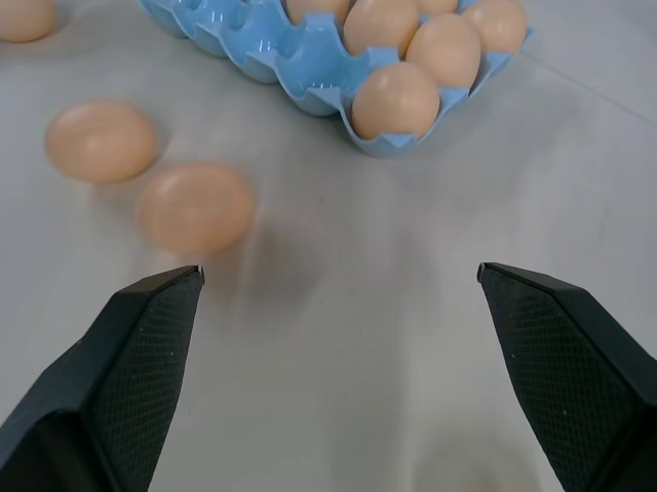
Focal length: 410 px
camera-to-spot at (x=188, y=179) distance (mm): 160
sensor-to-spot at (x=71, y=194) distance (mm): 181
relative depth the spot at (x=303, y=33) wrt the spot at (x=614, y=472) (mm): 155
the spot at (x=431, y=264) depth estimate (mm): 176
